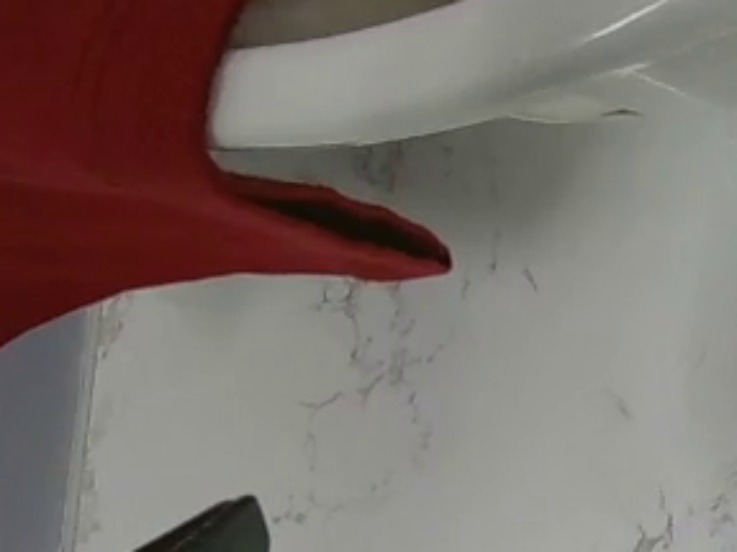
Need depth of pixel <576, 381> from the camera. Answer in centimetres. Close to 27.6 cm.
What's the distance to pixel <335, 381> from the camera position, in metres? Its depth is about 0.325 m.
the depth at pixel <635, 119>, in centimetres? I'd say 26.9 cm.
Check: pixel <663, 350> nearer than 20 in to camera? yes
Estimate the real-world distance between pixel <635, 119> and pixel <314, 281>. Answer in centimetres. Around 11.6 cm.
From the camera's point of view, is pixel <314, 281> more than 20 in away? no
